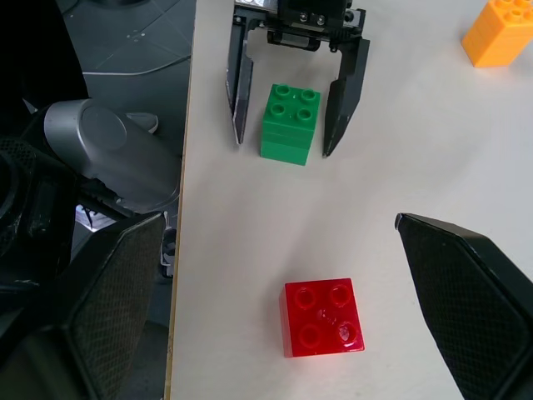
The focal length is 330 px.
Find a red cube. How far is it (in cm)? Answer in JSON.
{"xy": [319, 308], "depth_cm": 14.6}
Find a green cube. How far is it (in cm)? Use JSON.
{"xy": [291, 112], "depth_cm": 19.3}
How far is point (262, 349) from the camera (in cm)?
17.0
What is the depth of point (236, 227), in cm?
20.0
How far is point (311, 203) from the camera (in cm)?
20.8
